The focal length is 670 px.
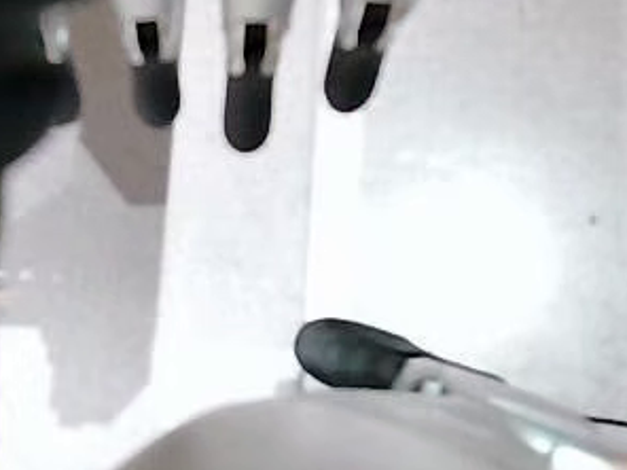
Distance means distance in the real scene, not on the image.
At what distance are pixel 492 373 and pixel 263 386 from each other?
0.652 ft

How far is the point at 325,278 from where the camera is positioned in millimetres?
662

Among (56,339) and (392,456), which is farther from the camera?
(56,339)

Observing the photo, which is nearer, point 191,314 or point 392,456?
point 392,456

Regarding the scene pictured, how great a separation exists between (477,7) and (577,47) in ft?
0.318

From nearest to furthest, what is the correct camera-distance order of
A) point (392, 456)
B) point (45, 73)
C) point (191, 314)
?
point (45, 73)
point (392, 456)
point (191, 314)

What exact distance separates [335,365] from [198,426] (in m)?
0.457

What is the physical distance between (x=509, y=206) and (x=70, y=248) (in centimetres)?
43.8

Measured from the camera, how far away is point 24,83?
8.5 centimetres

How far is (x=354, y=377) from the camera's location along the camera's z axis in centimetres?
59.5

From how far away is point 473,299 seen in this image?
2.132ft

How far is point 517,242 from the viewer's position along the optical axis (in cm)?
66.0

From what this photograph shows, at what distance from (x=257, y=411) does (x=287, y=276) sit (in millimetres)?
498

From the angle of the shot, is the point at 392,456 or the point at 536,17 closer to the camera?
the point at 392,456

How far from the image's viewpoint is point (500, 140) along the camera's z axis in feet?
2.248

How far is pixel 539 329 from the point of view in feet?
2.099

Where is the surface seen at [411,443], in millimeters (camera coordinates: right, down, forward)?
(23, 51, 169)

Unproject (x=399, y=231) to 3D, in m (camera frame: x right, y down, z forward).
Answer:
(0.078, -0.002, 0.670)

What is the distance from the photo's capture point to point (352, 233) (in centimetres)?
67.1

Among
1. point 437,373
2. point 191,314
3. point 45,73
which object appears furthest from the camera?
point 191,314

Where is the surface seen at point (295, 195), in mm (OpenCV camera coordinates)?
(-18, -39, 682)

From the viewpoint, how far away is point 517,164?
67.8cm

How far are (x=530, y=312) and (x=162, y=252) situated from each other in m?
0.346
